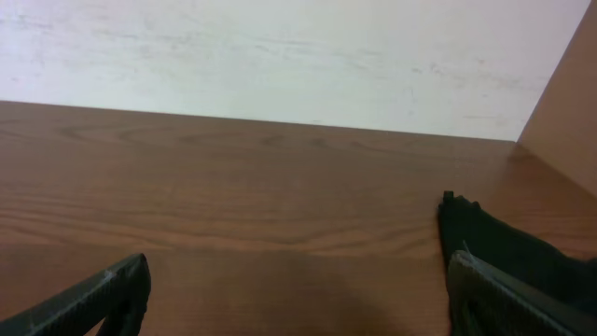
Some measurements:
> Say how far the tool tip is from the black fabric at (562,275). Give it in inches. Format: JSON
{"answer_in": 15.4}
